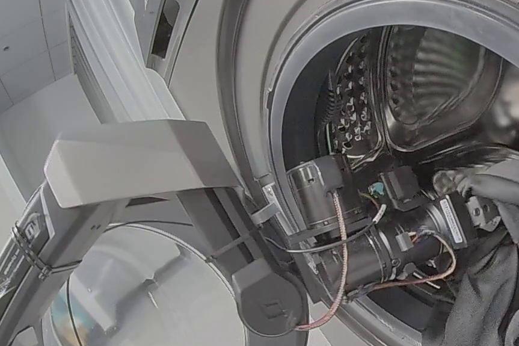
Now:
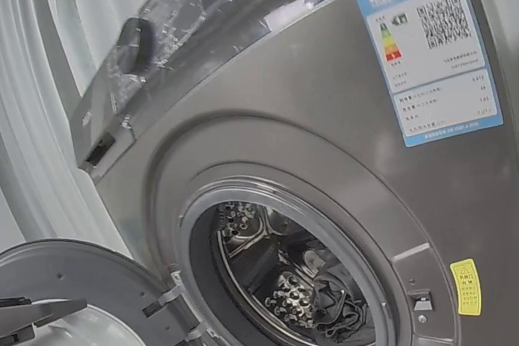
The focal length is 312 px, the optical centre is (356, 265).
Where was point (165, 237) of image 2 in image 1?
[251, 133]
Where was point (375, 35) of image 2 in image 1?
out of view
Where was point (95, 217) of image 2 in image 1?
hidden
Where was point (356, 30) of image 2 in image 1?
out of view
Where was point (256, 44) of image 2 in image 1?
out of view
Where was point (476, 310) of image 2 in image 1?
out of view
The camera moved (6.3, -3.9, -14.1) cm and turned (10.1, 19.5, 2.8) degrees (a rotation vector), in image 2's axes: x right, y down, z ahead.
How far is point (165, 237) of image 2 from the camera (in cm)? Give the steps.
Match in image 1: (251, 133)
Lens distortion: too large to triangulate
Depth ≈ 41.0 cm
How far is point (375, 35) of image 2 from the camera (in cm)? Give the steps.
Match in image 1: out of view, so can't triangulate
Depth ≈ 17.4 cm
